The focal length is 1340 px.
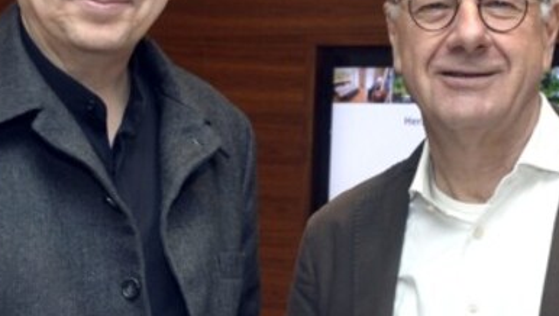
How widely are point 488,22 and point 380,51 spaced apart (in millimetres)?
3382

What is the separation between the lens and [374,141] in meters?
5.25

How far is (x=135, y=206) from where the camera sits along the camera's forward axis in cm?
181

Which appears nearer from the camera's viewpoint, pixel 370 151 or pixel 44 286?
pixel 44 286

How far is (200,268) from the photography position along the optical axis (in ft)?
6.01

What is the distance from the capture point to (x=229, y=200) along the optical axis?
1987mm

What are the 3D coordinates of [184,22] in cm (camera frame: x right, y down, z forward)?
(-40, -58, 568)

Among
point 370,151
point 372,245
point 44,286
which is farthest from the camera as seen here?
point 370,151

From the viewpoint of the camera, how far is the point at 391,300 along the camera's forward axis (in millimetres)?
1958

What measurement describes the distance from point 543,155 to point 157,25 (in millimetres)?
3997

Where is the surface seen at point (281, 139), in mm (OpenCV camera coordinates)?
(9, -74, 5473)

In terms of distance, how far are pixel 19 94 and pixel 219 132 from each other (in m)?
0.37

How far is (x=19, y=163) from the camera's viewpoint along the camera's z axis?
1731 millimetres

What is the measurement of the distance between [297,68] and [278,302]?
37.5 inches

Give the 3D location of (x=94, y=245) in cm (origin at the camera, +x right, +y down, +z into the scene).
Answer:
(-24, 11, 173)

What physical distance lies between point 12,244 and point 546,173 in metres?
0.77

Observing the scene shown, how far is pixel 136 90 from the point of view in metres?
1.90

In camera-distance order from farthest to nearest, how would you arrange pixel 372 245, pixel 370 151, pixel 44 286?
pixel 370 151 > pixel 372 245 > pixel 44 286

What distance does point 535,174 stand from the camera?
6.36 ft

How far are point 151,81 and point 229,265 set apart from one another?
29 cm

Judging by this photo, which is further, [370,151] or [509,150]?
[370,151]

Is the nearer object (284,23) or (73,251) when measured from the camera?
(73,251)

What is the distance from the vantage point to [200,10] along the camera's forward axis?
222 inches
